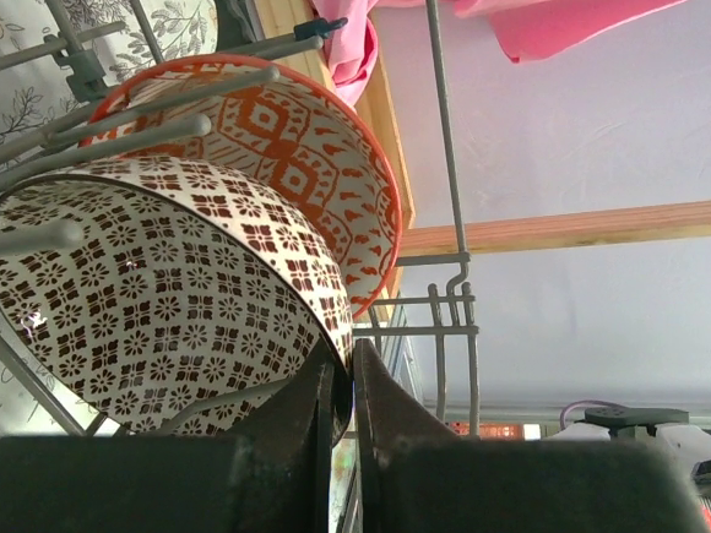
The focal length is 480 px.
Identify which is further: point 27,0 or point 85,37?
point 85,37

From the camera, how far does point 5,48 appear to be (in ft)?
0.613

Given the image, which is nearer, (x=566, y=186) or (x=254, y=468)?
(x=254, y=468)

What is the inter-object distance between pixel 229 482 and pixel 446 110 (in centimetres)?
20.1

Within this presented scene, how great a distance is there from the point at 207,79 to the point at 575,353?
0.775 metres

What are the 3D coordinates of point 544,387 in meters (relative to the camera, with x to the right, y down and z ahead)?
(0.337, 0.216, 0.836)

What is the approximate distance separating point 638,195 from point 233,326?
604 mm

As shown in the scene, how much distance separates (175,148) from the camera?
0.183 meters

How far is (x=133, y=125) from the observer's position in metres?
0.163

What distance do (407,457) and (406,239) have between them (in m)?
0.552

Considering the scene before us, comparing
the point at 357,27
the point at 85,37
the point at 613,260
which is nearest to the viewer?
the point at 85,37

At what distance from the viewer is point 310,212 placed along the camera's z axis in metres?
0.196

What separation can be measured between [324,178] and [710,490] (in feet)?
1.083

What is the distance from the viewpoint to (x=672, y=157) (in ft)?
1.887

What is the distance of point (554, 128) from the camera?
0.588 metres

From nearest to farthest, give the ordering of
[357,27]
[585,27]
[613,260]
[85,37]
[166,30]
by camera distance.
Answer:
1. [85,37]
2. [166,30]
3. [357,27]
4. [585,27]
5. [613,260]

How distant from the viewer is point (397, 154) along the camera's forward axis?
0.637 metres

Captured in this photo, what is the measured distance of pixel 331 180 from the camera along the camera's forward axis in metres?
0.187

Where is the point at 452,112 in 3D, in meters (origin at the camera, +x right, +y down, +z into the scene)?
(0.123, -0.194, 0.605)

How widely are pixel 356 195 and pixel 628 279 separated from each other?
2.086ft

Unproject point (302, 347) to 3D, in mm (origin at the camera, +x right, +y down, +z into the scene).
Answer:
(-19, 29, 170)

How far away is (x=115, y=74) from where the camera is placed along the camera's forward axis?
240mm

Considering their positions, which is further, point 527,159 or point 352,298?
point 527,159
